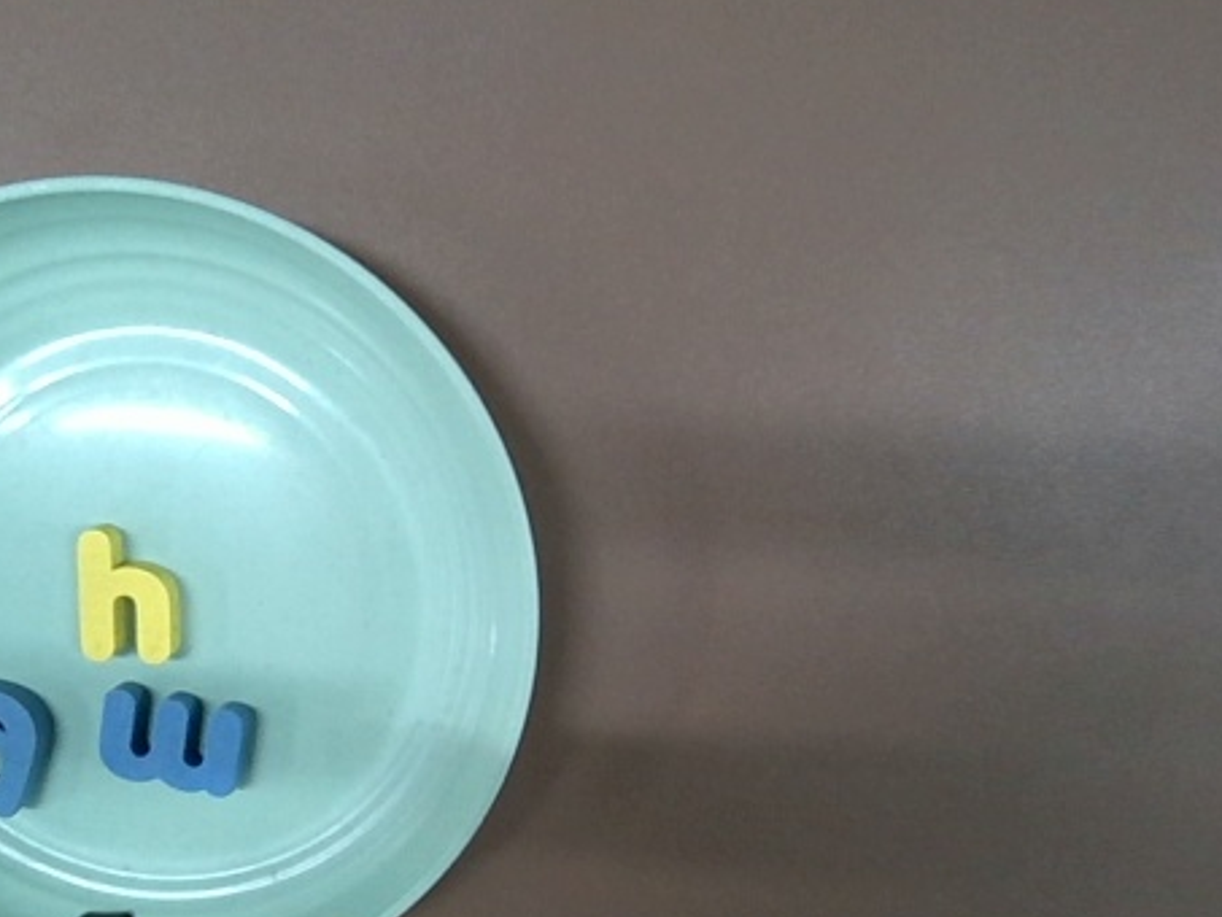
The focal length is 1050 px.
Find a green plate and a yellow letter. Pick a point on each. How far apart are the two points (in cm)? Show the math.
Green plate: pixel (397, 405), depth ≈ 25.0 cm
Yellow letter: pixel (128, 594), depth ≈ 26.1 cm
Offset across the image ≈ 8.2 cm
Depth offset = 26.1 - 25.0 = 1.1 cm
Total distance = √(offset across the image² + depth offset²) = √(8.2² + 1.1²) = 8.3 cm
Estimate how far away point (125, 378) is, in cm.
25.8
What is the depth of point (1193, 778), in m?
0.28
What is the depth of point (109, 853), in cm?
27.8
